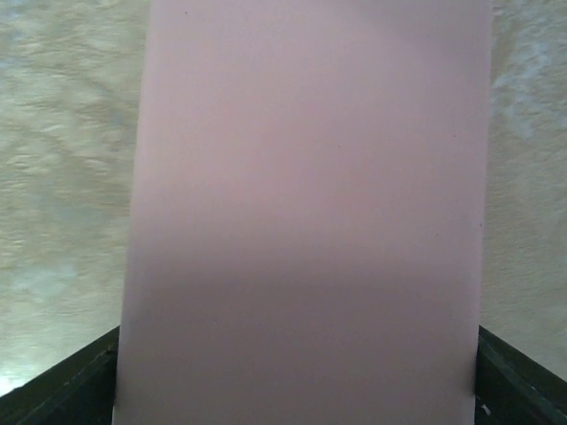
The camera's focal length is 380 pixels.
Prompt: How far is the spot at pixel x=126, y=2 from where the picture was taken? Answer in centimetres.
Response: 10.4 centimetres.

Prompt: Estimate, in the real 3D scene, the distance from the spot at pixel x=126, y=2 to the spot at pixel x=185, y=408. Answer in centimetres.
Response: 10.4 centimetres.

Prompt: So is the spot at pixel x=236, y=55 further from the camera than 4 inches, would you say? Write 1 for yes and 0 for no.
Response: 0

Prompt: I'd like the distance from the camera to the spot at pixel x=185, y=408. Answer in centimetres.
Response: 6.8 centimetres.

